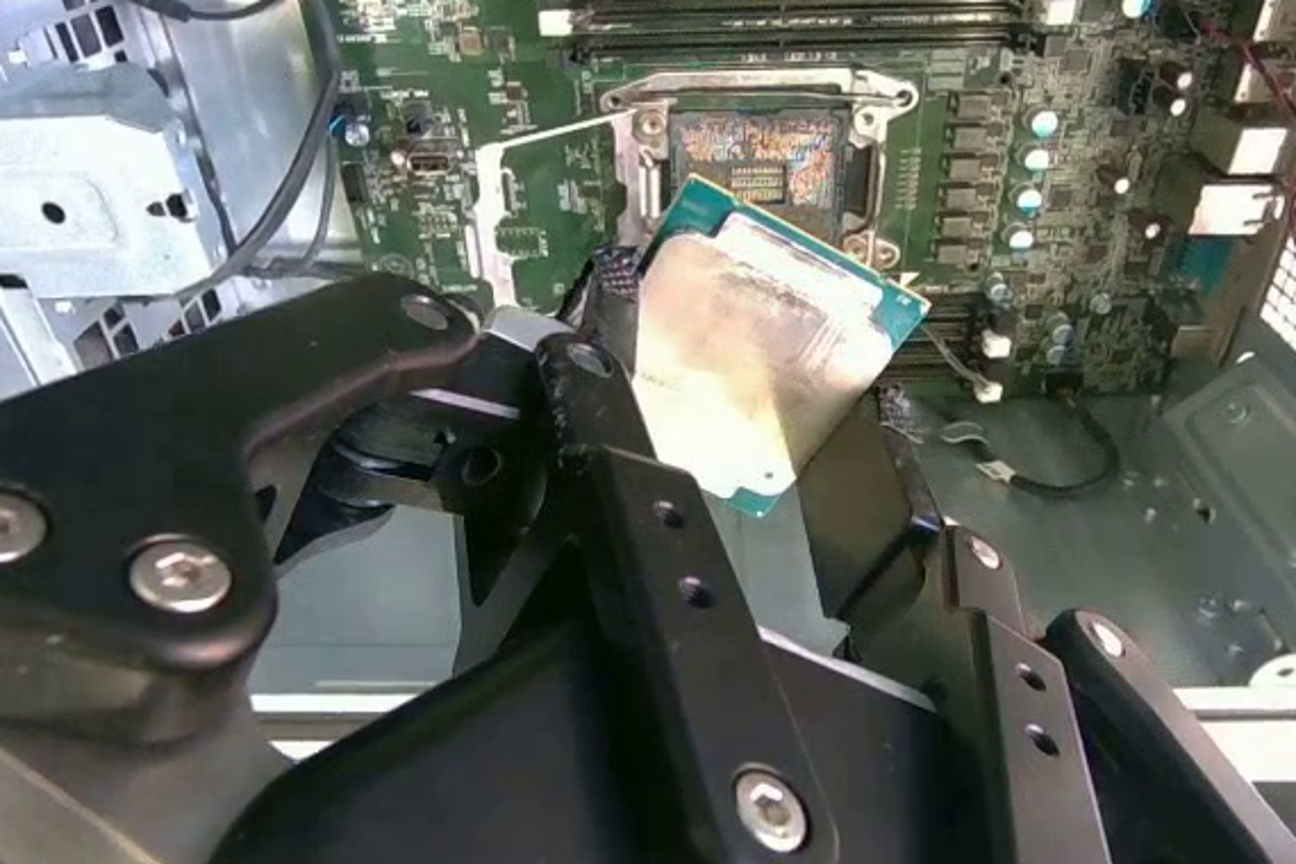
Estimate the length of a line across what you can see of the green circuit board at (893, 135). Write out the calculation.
True span ≈ 27.8 cm
Endpoints: (351, 135), (1187, 135)
Apparent span = 1187 - 351 = 836 px
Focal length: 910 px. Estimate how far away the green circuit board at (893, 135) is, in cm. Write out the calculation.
Depth = focal length × true span / apparent span = 910 × 27.8 / 836 = 30.3 cm
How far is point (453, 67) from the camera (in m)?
0.289
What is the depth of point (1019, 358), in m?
0.347
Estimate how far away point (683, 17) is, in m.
0.276
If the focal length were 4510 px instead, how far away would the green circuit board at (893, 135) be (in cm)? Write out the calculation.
Depth = focal length × true span / apparent span = 4510 × 27.8 / 836 = 150.0 cm
